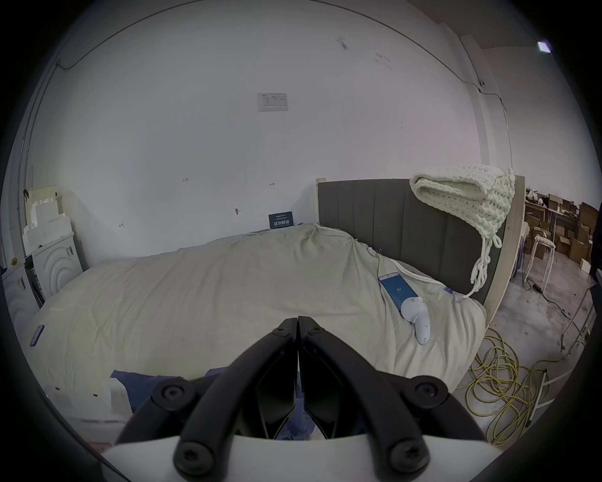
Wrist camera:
Q: Need depth of the surface at column 382, row 195 from the camera.
A: Depth: 60.5 centimetres.
Q: Quick check: how far is the surface at column 444, row 151 from the surface at column 382, row 195?
A: 213.9 centimetres or so.
Q: Distance of the surface at column 347, row 325 from the lens?
A: Its depth is about 36.6 centimetres.
